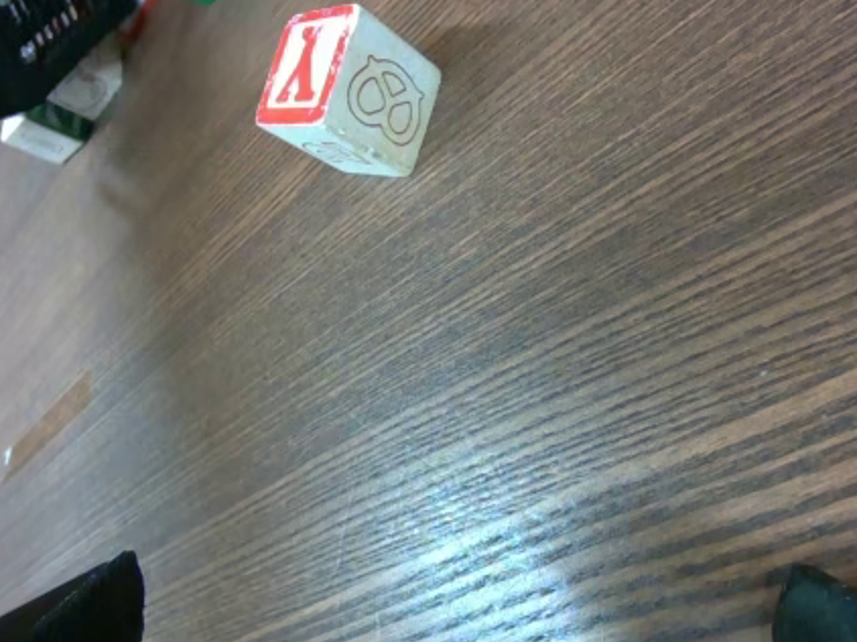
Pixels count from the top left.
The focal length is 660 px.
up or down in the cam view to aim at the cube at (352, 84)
Up.
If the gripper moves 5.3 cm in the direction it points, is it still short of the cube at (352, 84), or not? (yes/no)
Yes.
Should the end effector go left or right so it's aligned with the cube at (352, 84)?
Left.
